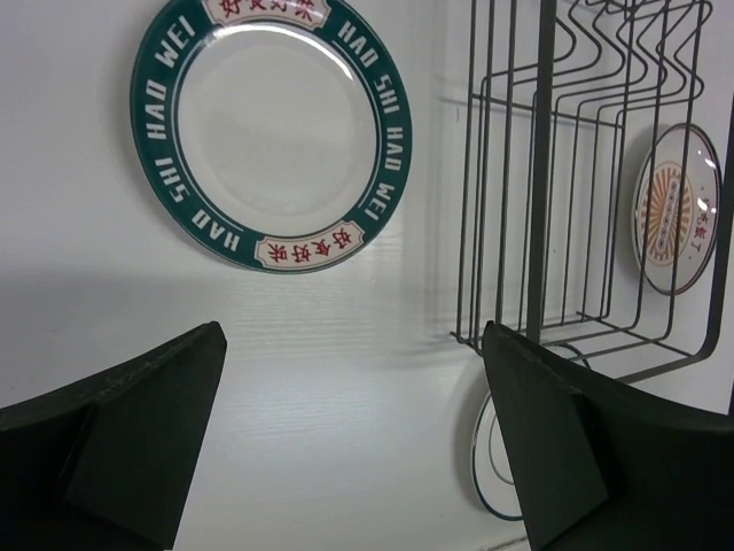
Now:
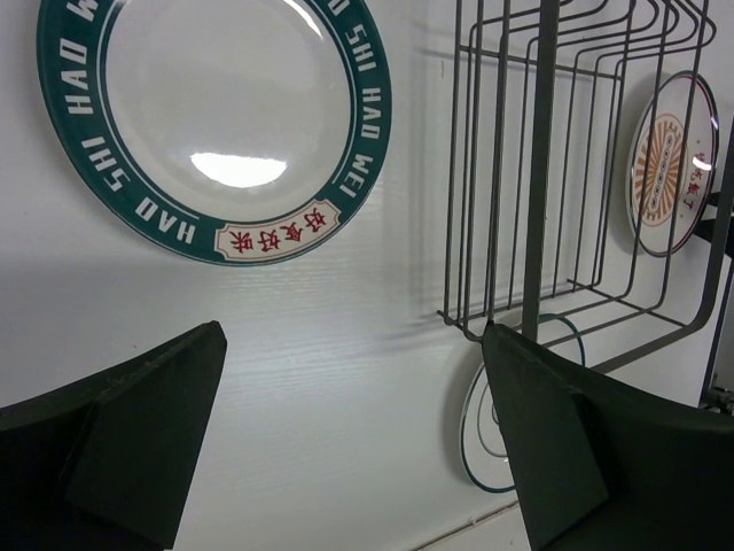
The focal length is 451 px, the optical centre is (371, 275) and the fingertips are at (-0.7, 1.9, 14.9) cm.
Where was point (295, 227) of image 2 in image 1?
[324, 244]
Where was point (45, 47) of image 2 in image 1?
[136, 85]
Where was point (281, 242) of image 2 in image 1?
[311, 256]
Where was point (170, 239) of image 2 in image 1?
[218, 246]
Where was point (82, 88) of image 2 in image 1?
[159, 119]
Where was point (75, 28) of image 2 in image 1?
[159, 72]
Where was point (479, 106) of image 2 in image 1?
[489, 145]
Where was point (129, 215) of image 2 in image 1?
[186, 223]
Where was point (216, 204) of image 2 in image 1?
[258, 219]
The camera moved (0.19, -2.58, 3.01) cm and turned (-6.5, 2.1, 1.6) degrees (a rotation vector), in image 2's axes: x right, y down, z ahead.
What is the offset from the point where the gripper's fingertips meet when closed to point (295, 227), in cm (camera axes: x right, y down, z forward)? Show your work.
In image 1: (324, 244)
Lens distortion: small
Without the rotation = (324, 244) rotated by (6.5, -2.1, -1.6) degrees = (305, 193)
Parallax in y = 193 - 227 = -34 px
Pixels from centre = 193 - 275 = -82 px
Depth = (focal length * move down - pixels from centre * move ahead) / parallax = (451 * (-2.58) - (-82) * 3.01) / (-34) = (-1163.58 - (-246.82)) / (-34) = -916.76 / (-34) = 27.0 cm
Right of the camera = (x - centre x) * depth / focal length = (295 - 371) * 27.0 / 451 = -4.5 cm
Down from the camera = (y - centre y) * depth / focal length = (227 - 275) * 27.0 / 451 = -2.9 cm
From the fingertips = (right, down, depth) - fingertips = (-4.5, -2.9, 27.0) - (-0.7, 1.9, 14.9) = (-3.8, -4.8, 12.1) cm
Would closing now pinch that exact spot? no
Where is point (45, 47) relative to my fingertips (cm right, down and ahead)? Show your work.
In image 1: (136, 85)
Lens distortion: small
Without the rotation = (136, 85) rotated by (6.5, -2.1, -1.6) degrees = (94, 24)
Parallax in x = 94 - 45 = 49 px
Pixels from centre = 94 - 371 = -277 px
Depth = (focal length * move right - pixels from centre * move ahead) / parallax = (451 * 0.19 - (-277) * 3.01) / 49 = (85.69 - (-833.77)) / 49 = 919.46 / 49 = 18.8 cm
Right of the camera ~ -13.8 cm
Down from the camera ~ -9.6 cm
From the fingertips = (right, down, depth) - fingertips = (-13.8, -9.6, 18.8) - (-0.7, 1.9, 14.9) = (-13.1, -11.5, 3.9) cm
Would closing now pinch that exact spot? no
